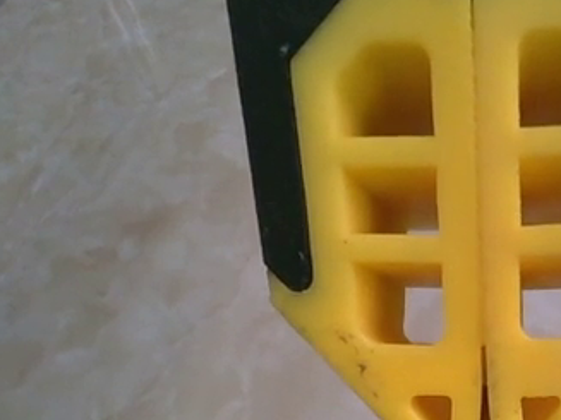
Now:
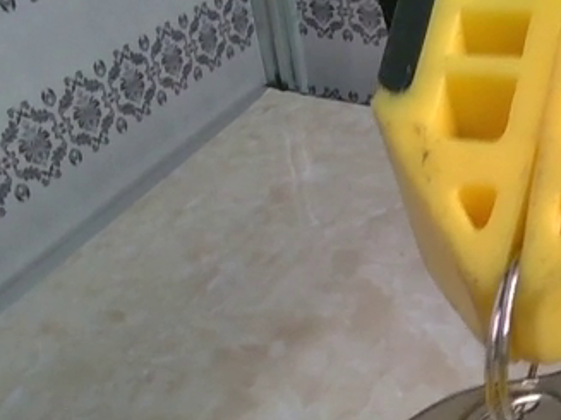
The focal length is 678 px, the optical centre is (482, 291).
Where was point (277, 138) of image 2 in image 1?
out of view
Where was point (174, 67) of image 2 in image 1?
out of view
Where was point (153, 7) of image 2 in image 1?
out of view
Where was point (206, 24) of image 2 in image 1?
out of view
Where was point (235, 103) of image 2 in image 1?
out of view
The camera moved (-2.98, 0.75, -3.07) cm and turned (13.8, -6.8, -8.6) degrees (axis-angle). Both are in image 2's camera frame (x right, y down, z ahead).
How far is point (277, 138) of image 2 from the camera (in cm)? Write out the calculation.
Same point in image 1: out of view, so can't triangulate
Depth by eye ≈ 70.3 cm
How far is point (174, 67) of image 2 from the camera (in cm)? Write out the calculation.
Same point in image 1: out of view, so can't triangulate
Depth by eye ≈ 68.1 cm
